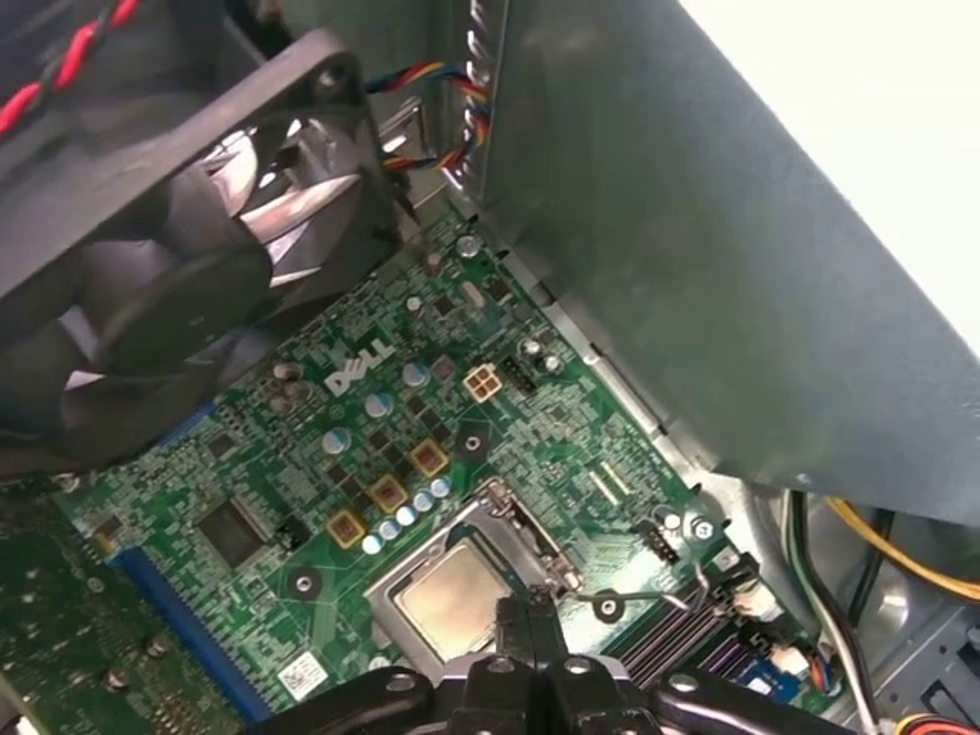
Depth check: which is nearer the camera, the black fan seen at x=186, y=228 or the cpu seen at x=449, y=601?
That's the black fan.
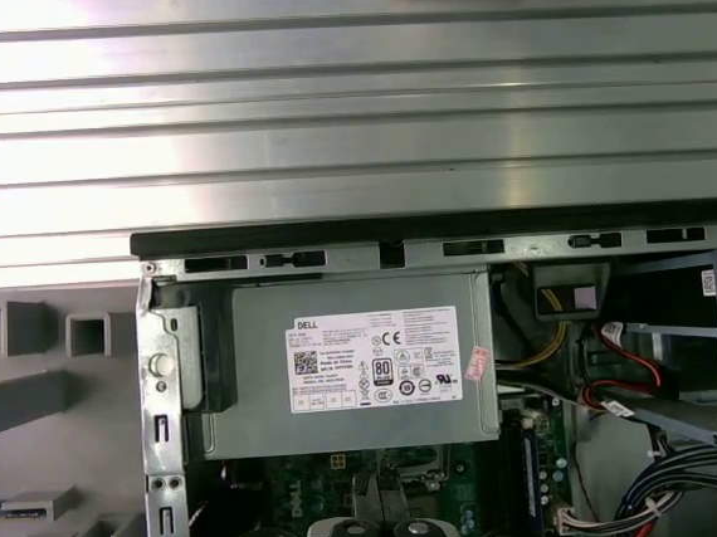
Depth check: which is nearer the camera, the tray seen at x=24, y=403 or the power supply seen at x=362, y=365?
That's the power supply.
